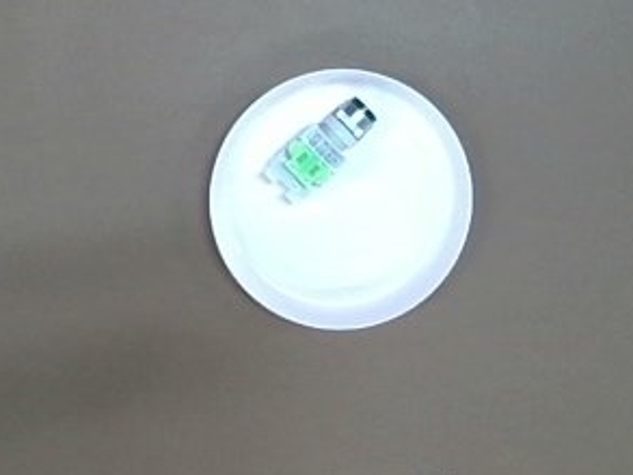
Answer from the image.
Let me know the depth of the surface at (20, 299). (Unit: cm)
59.7 cm
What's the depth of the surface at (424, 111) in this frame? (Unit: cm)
59.1 cm
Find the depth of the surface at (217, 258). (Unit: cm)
60.6 cm
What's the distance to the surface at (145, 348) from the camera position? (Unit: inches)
24.0 in
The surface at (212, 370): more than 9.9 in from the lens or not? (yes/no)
yes
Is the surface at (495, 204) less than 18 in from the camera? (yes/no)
no
